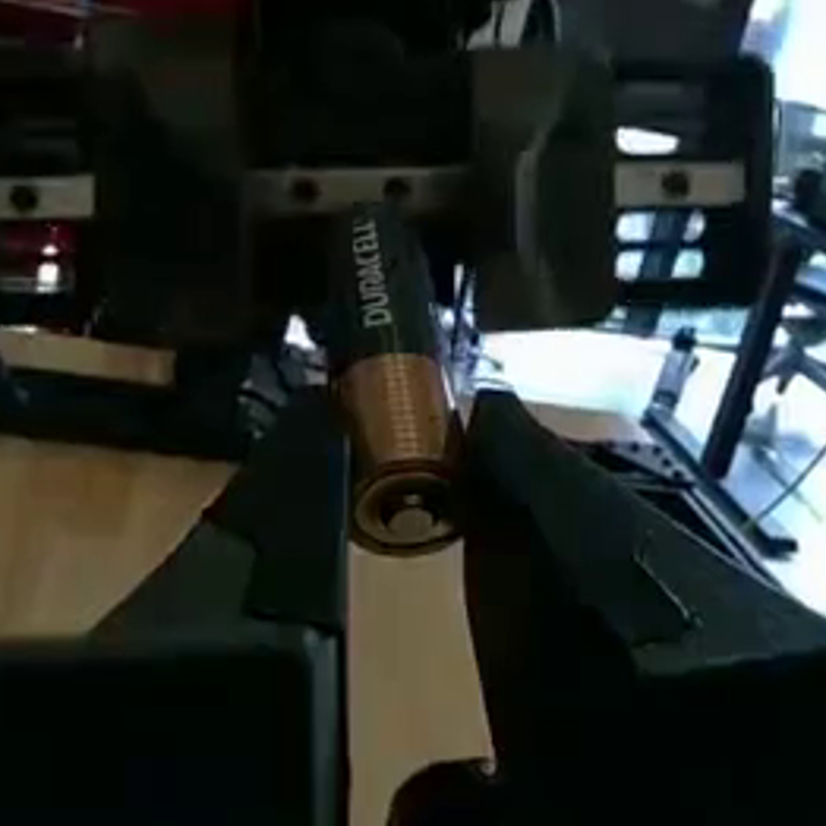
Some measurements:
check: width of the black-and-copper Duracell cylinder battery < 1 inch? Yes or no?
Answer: yes
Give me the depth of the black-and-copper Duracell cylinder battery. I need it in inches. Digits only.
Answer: 4.3
